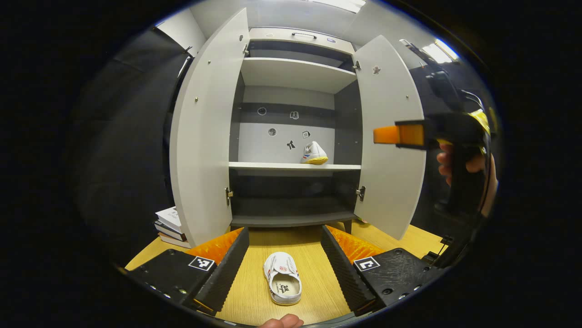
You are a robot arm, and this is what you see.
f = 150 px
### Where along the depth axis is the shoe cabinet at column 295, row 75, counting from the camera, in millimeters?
503 mm

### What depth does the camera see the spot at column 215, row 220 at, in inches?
11.0 in

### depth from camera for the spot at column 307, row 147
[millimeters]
488 mm

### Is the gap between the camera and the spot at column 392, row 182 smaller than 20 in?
Yes

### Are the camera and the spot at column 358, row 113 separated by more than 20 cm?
Yes

